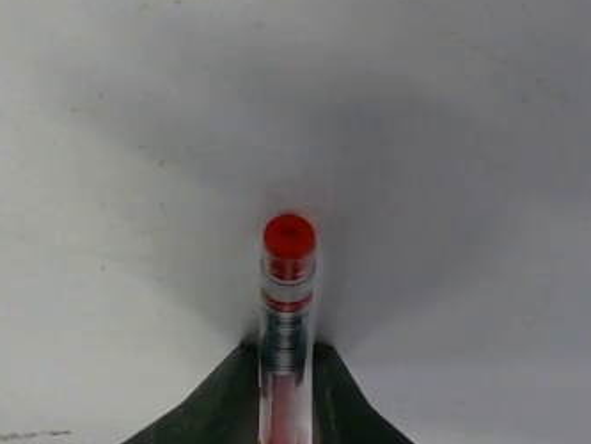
the spot at pixel column 110, row 41 camera range (cm): 8.5
farther target (the spot at pixel column 478, row 95, the spot at pixel column 583, row 265): spot at pixel column 583, row 265
depth reading for the spot at pixel column 375, row 238 (cm): 11.4
the spot at pixel column 329, row 164 observed depth (cm): 10.1
the spot at pixel column 70, row 293 z distance from camera (cm): 12.7
distance camera to the spot at pixel column 213, row 196 (cm): 10.6
est. distance the spot at pixel column 478, row 95 to the spot at pixel column 329, row 164 (cm): 2.3
